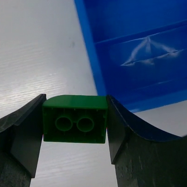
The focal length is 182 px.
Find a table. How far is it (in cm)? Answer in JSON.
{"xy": [0, 35], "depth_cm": 29.7}
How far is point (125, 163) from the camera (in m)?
0.079
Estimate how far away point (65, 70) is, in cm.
29.4
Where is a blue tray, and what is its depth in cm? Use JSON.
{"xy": [88, 49], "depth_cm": 21.3}
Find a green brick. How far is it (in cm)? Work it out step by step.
Location: (74, 128)
Edges: (43, 118), (106, 119)
Size in pixels = √((106 − 43)² + (119 − 118)²) = 63 px
Real size ≈ 4.4 cm
Distance from the camera = focal length × real size / size in pixels = 182 × 4.4 / 63 = 12.7 cm
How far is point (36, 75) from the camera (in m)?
0.296
